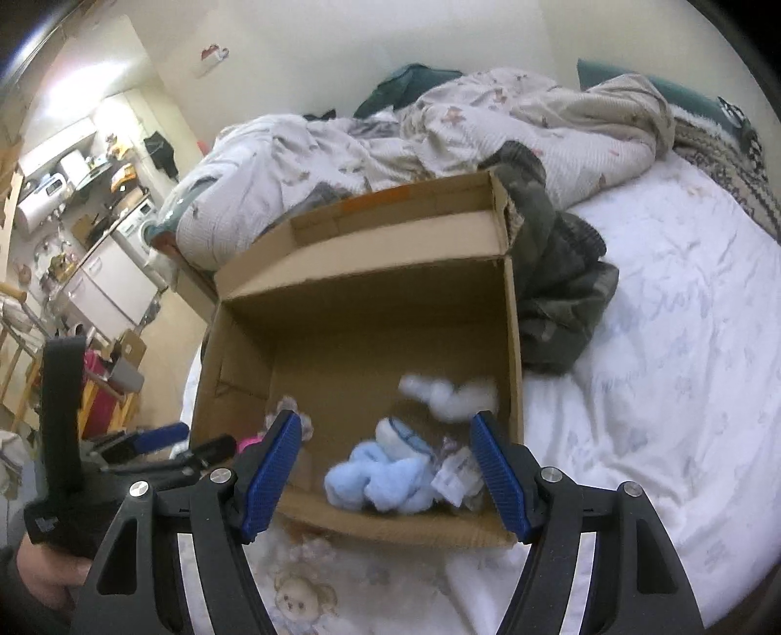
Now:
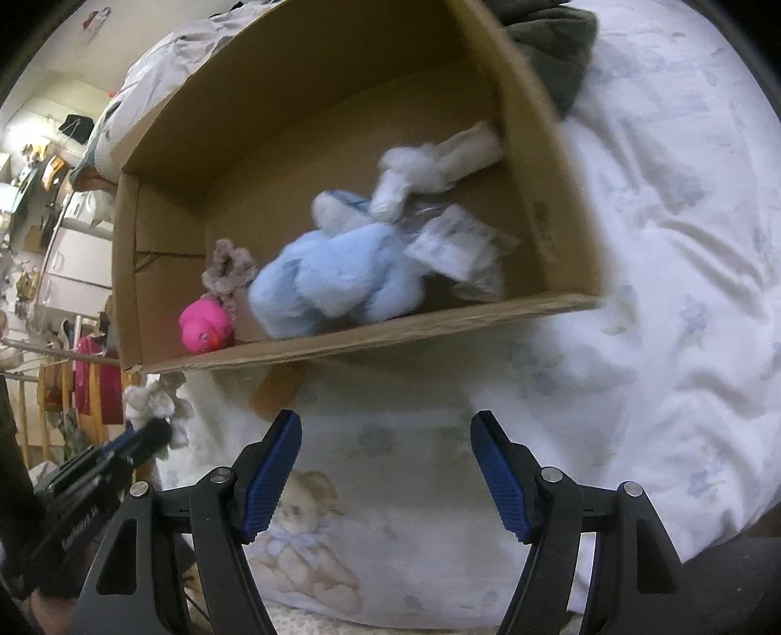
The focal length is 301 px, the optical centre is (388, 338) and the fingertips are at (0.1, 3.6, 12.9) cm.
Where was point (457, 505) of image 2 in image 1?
[424, 621]
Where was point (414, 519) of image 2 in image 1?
[391, 626]
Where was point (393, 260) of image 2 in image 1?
[421, 486]
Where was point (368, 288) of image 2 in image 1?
[403, 500]
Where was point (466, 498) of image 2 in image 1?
[431, 618]
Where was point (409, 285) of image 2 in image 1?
[426, 501]
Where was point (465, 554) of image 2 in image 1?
out of view
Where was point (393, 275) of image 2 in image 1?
[419, 494]
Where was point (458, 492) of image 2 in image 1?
[426, 614]
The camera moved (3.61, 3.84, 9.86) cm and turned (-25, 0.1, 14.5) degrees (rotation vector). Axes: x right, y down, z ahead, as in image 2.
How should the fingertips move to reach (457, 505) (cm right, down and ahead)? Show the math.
In image 1: (424, 621)
Lens distortion: too large to triangulate
Depth ≈ 14.2 cm
Right of the camera ≈ 3.8 cm
Down from the camera ≈ 9.0 cm
From the fingertips = (right, down, depth) − fingertips = (3.8, 9.0, 14.2) − (0.1, 3.6, 12.9) = (3.7, 5.4, 1.3) cm
Between the fingers? no
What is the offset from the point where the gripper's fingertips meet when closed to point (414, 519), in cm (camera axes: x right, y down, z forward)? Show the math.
In image 1: (391, 626)
Lens distortion: too large to triangulate
Depth ≈ 15.0 cm
Right of the camera ≈ 1.5 cm
Down from the camera ≈ 10.4 cm
From the fingertips = (right, down, depth) − fingertips = (1.5, 10.4, 15.0) − (0.1, 3.6, 12.9) = (1.4, 6.8, 2.1) cm
Between the fingers? no
